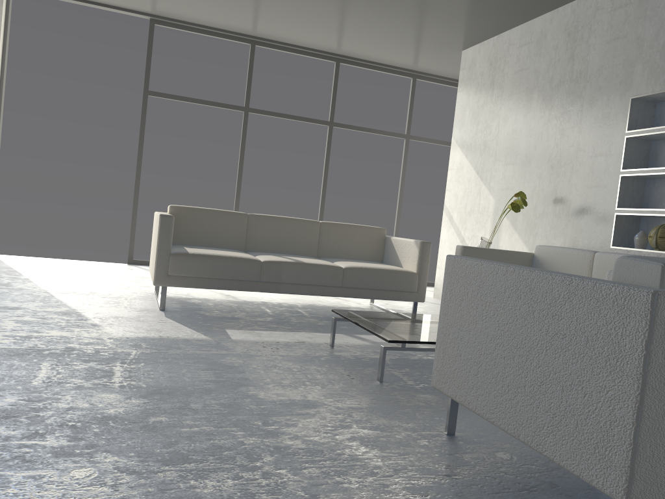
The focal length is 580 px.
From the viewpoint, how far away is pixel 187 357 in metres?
2.53

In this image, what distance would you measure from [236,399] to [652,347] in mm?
1359

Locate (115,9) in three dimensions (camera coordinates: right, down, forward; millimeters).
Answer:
(-2106, -2327, 5584)

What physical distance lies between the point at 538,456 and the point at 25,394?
5.40 feet

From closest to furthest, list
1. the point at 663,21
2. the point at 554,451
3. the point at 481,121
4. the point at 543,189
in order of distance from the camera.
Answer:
the point at 554,451, the point at 663,21, the point at 543,189, the point at 481,121

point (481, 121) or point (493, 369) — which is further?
point (481, 121)

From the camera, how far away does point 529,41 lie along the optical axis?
478cm

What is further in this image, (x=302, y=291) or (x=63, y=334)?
(x=302, y=291)

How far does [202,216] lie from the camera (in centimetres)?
415

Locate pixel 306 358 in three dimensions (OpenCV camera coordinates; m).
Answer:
(-0.12, 0.52, 2.73)

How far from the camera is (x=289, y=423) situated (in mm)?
1853

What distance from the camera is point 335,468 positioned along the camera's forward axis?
1.55 metres

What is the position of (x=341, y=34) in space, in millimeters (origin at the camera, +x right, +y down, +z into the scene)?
(93, -2118, 5683)

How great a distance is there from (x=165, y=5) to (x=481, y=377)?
501cm

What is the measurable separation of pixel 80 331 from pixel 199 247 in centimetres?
126

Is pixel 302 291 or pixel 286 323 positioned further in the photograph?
pixel 302 291

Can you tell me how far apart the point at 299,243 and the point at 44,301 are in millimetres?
1795

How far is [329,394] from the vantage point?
221 centimetres

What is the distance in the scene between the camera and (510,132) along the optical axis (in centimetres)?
492

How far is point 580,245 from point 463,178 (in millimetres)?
1710

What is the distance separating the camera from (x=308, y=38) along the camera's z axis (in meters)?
5.92

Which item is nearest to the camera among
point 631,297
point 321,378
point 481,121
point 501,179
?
point 631,297

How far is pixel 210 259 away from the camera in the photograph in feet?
11.8
